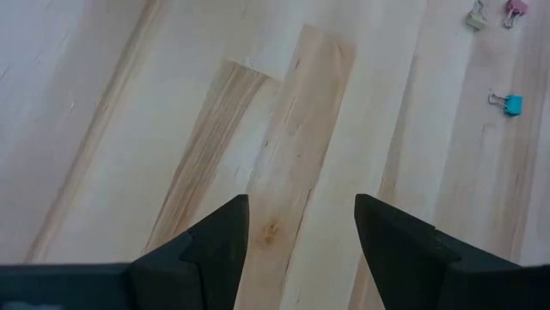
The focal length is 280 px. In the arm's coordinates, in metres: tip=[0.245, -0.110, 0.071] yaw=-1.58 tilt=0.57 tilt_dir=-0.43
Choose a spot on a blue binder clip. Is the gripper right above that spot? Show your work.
Blue binder clip: pixel (510, 103)
Spot straight below the gripper: (265, 206)
Gap right in the picture ~ 0.195 m
Gap up in the picture ~ 0.080 m
Picture right, in the arm's axes = (cos(yaw), sin(yaw)) = (cos(-1.58), sin(-1.58)) = (-0.009, -1.000)
Picture up, in the arm's axes = (-sin(yaw), cos(yaw)) = (1.000, -0.009)
Move = gap right * picture right + gap up * picture up = 0.195 * (-0.009, -1.000) + 0.080 * (1.000, -0.009) = (0.078, -0.196) m
New position = tip + move = (0.245, -0.110) + (0.078, -0.196) = (0.323, -0.306) m
Length of the move = sqrt(0.078**2 + (-0.196)**2) = 0.211 m
Lined up (within 0.02 m)? 0.211 >= 0.02, so no
